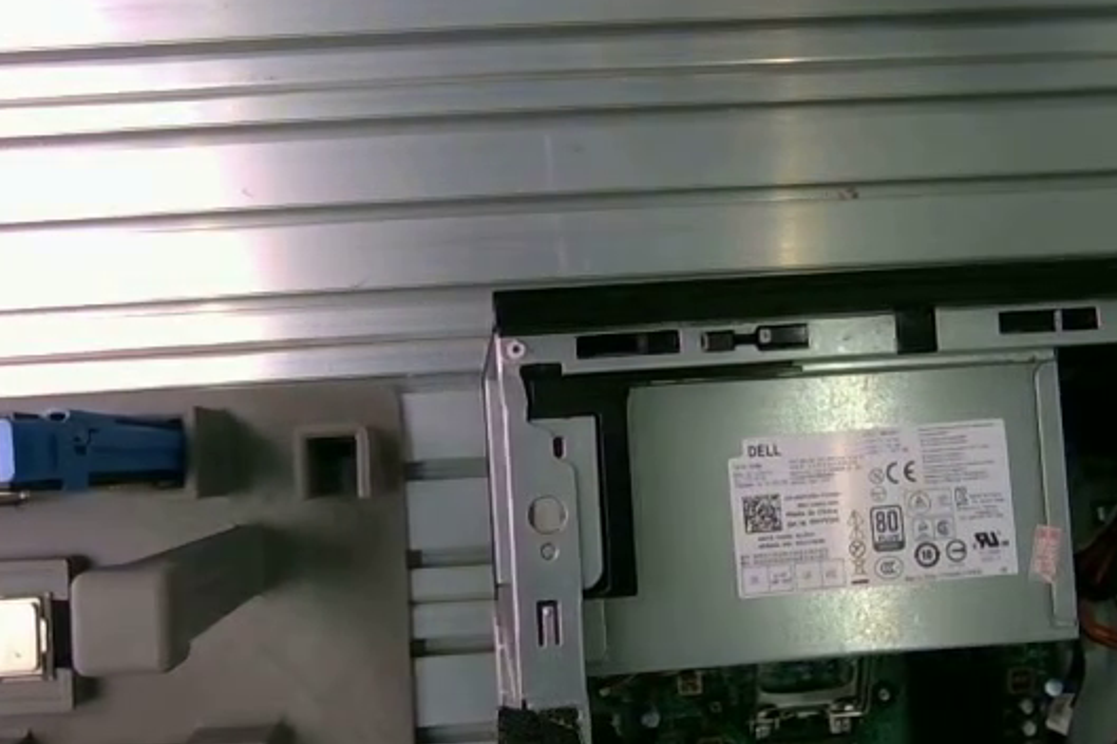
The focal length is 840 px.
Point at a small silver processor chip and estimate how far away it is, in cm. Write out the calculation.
Pixel: (7, 639)
Endpoints: (8, 599), (8, 677)
Size in pixels = 677 - 599 = 78 px
Real size ~ 3.3 cm
Depth = focal length * real size / size in pixels = 840 * 3.3 / 78 = 35.5 cm
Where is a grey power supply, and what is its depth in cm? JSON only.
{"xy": [852, 510], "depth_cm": 22.3}
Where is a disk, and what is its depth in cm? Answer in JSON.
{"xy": [68, 453], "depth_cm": 23.9}
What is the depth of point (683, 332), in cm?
21.3
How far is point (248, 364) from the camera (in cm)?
37.6
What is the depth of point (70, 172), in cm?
37.7
